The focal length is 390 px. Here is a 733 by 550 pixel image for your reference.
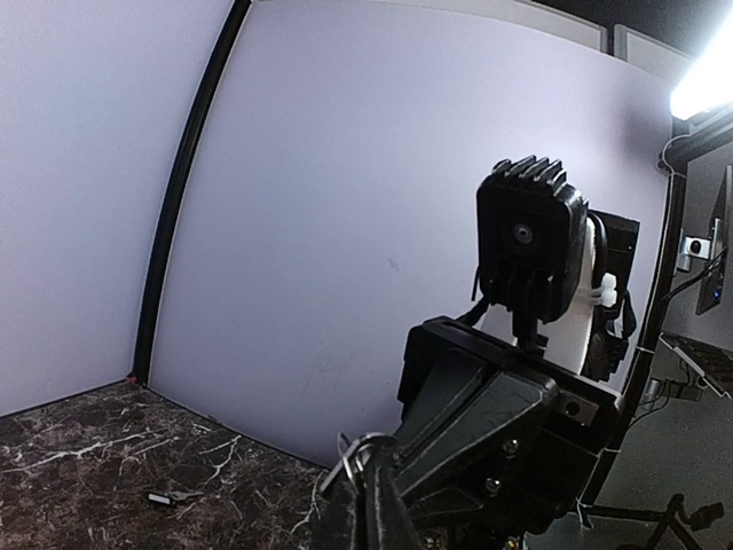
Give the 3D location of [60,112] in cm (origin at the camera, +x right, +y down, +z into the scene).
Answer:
(-47.4, -26.1, 46.5)

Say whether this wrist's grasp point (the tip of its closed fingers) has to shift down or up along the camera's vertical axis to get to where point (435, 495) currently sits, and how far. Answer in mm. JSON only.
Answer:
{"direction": "down", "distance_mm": 29}

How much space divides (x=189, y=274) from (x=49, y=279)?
319 mm

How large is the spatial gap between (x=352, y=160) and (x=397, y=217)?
0.14 metres

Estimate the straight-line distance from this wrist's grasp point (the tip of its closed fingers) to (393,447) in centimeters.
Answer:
2.6

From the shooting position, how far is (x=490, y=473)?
0.435 feet

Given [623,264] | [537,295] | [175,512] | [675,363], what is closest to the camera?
[537,295]

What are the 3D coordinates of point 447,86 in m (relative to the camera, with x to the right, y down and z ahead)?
(0.173, -0.365, 0.683)

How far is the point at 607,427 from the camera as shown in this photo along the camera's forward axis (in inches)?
4.87

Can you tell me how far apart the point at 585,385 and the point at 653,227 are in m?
0.68

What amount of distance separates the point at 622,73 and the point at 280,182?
2.451 feet

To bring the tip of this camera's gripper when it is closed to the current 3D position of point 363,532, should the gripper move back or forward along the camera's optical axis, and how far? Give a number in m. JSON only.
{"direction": "back", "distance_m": 0.026}

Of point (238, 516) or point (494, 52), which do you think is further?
point (494, 52)

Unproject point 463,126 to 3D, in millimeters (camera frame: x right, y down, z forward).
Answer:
(197, -279, 678)

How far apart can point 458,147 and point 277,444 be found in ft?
2.27

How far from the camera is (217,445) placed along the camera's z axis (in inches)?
24.75

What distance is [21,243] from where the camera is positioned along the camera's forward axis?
1.513 ft

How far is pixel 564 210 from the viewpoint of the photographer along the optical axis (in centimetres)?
10.5

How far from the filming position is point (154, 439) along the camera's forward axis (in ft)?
1.88

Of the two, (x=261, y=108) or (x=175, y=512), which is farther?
(x=261, y=108)

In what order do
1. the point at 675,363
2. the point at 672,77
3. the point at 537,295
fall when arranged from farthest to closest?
the point at 672,77
the point at 675,363
the point at 537,295

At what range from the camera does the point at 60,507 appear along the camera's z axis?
33.3 cm

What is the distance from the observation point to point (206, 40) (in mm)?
744

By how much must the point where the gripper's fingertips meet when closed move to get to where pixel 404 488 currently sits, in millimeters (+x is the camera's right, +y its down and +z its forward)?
(12, 8, 11)

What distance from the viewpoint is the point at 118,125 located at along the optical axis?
1.964 ft

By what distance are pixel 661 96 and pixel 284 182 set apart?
812mm

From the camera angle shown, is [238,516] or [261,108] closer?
[238,516]
